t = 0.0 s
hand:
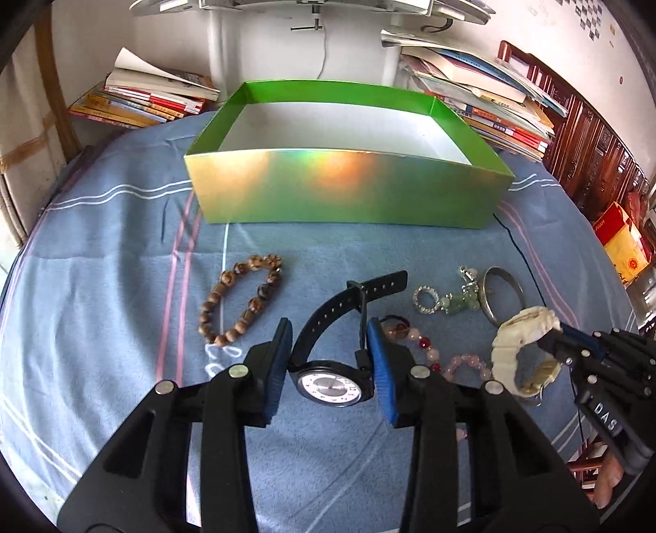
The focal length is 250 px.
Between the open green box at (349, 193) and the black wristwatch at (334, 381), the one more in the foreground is the black wristwatch.
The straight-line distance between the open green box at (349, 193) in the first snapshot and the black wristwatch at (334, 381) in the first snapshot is 13.8 cm.
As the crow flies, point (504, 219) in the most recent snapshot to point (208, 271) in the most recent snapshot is 31.1 cm.
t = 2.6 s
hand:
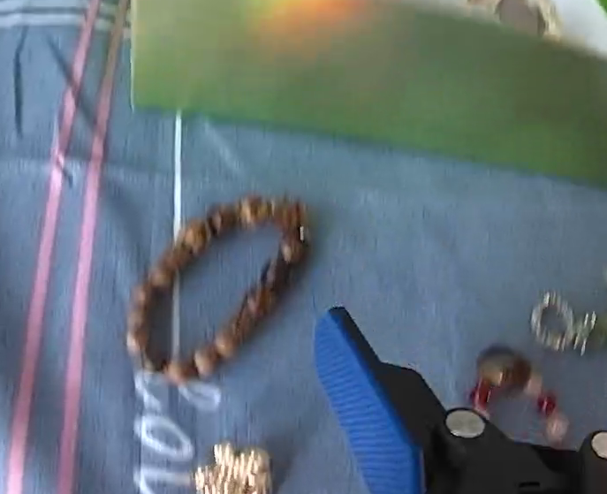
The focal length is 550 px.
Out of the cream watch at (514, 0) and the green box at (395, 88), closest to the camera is the green box.
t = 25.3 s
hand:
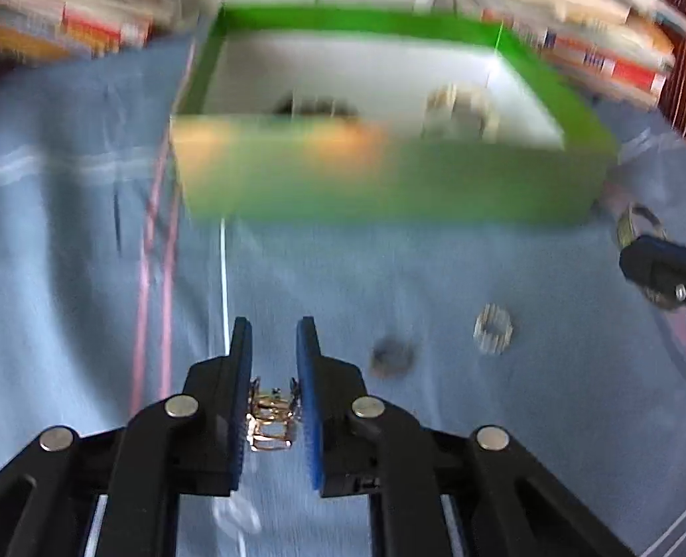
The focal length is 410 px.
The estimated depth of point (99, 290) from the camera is 19.8 cm.
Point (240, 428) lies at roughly 8.0 cm from the camera.
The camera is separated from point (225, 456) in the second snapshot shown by 14.7 cm.
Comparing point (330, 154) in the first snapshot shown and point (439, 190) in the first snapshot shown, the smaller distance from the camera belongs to point (330, 154) in the first snapshot shown.
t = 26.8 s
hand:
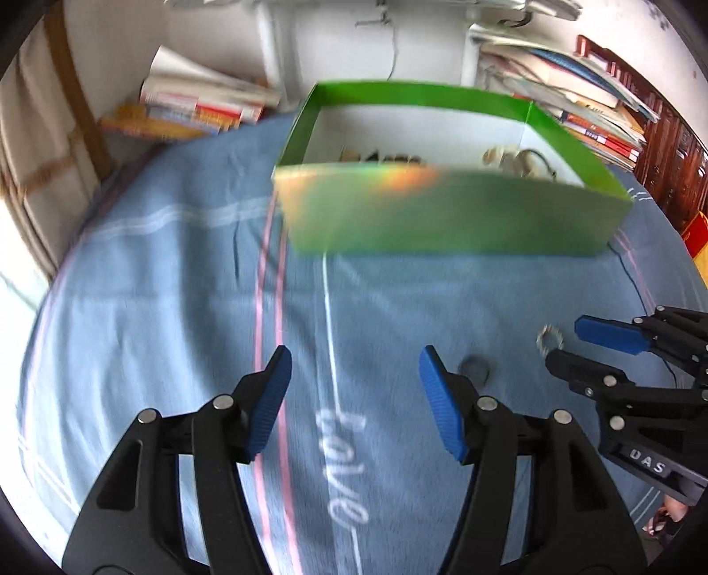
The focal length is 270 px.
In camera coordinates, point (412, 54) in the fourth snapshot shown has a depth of 37.5 cm.
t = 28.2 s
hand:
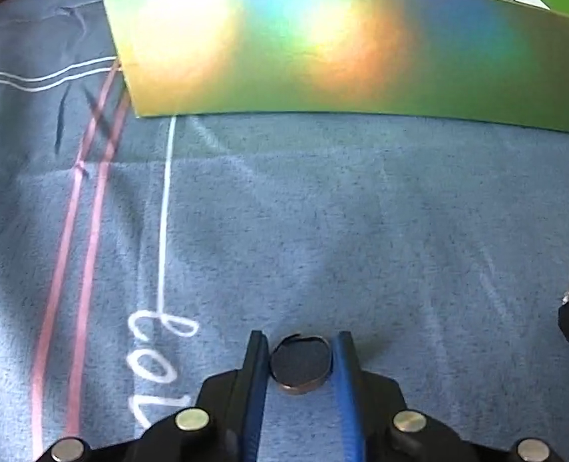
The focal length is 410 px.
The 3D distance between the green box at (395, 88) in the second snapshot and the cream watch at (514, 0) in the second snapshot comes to 14.2 cm.
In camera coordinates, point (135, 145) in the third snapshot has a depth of 26.9 cm.
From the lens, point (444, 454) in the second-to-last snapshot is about 11.5 cm away.
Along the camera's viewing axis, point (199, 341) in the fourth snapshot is 15.5 cm out.
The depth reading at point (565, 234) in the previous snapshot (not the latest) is 16.0 cm.
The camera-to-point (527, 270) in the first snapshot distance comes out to 20.2 cm.
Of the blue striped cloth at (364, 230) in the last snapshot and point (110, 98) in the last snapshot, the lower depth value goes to the blue striped cloth at (364, 230) in the last snapshot.
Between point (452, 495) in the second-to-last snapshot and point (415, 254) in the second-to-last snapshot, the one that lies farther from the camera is point (415, 254) in the second-to-last snapshot.
